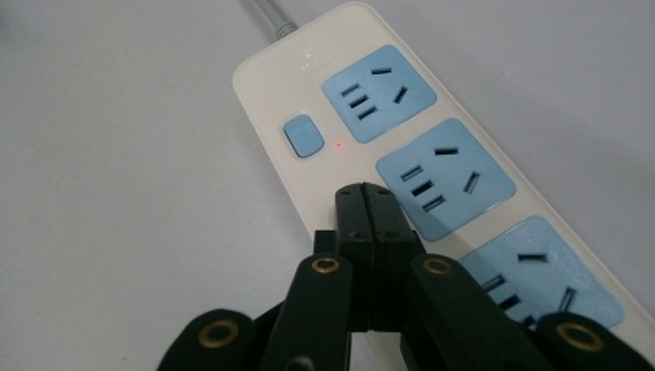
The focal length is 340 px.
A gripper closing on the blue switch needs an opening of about 1.1 centimeters.
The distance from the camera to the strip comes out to 12.0 centimeters.
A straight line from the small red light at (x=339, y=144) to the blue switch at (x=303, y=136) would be 1.5 centimeters long.
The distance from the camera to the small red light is 12.4 centimeters.
